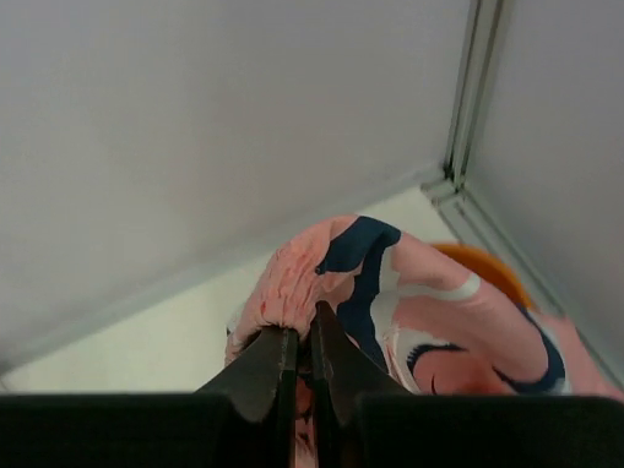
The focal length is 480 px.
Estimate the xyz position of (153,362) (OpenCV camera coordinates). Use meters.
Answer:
(-0.199, 0.161, 0.596)

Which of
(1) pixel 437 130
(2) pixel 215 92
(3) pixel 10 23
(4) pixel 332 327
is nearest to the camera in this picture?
(4) pixel 332 327

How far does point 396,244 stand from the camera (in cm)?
14.7

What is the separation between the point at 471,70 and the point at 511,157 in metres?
0.119

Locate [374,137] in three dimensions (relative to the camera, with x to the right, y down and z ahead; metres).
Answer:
(0.081, -0.125, 0.628)

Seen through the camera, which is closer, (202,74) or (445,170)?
(202,74)

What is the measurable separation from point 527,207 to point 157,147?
1.485ft

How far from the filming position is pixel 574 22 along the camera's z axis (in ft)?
1.412

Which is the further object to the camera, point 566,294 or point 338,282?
point 566,294

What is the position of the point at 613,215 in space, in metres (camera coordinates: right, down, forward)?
(0.302, -0.019, 0.478)

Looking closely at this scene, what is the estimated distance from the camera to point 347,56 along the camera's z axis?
0.504 meters

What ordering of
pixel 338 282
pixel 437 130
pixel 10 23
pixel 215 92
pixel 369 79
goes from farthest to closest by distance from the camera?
1. pixel 437 130
2. pixel 369 79
3. pixel 215 92
4. pixel 10 23
5. pixel 338 282

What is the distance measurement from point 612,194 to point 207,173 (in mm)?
422

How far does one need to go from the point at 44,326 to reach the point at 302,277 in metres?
0.642

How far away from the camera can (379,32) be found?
0.497 metres

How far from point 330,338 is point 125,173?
1.457 feet

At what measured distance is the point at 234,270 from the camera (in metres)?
0.648

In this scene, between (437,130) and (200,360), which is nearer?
(200,360)

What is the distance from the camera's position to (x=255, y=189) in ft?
1.992

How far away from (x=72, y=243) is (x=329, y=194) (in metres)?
0.335

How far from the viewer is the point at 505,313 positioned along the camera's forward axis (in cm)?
16.0

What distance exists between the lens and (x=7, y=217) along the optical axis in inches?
18.76

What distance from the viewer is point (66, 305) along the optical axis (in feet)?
2.069
